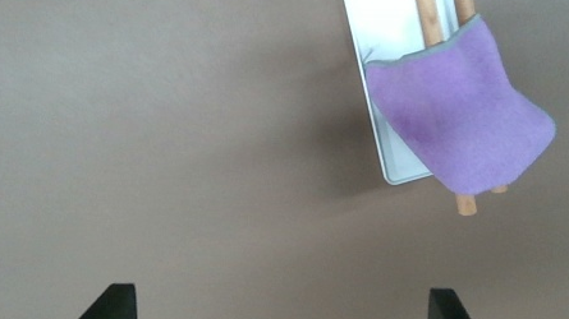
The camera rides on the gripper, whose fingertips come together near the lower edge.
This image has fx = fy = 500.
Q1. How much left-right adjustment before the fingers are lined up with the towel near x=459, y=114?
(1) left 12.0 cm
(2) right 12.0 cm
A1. (2) right 12.0 cm

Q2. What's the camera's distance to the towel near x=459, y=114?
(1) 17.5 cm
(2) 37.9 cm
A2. (2) 37.9 cm

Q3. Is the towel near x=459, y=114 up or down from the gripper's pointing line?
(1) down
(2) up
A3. (2) up

